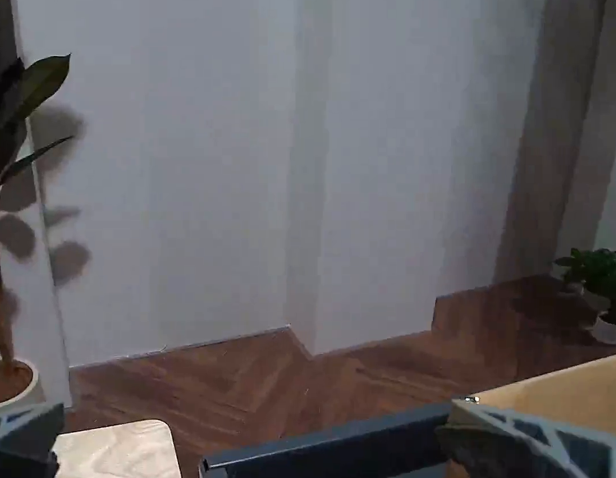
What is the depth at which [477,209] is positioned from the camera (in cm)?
251.8

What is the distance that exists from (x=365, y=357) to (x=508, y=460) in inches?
81.62

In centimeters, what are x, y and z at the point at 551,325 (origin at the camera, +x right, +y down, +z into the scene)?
(106.4, 37.2, 240.5)

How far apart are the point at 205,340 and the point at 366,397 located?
26.33 inches

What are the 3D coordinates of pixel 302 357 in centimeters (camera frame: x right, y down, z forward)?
(-1.3, 44.9, 209.2)

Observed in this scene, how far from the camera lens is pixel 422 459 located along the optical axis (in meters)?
0.41

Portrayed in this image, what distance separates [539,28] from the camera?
7.541ft

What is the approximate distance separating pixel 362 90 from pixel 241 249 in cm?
71.4

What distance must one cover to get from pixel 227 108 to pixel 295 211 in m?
0.45

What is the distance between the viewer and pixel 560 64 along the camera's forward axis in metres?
2.43

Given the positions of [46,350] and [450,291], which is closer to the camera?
[46,350]

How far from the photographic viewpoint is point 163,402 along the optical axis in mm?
1813

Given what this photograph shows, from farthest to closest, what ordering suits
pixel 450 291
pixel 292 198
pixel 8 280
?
pixel 450 291 → pixel 292 198 → pixel 8 280

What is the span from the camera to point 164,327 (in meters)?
2.06

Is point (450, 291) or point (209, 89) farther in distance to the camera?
point (450, 291)

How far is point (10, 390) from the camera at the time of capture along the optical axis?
4.832 feet

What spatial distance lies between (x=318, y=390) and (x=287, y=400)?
12.4cm

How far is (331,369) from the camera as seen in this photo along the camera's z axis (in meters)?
2.02

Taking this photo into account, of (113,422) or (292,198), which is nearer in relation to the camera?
(113,422)

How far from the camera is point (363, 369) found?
2.05m

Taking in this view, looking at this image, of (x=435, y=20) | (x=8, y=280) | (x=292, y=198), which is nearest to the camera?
(x=8, y=280)

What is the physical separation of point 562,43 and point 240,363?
1.92 meters

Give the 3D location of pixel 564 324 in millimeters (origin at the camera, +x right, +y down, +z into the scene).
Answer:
(1127, 368, 2412)
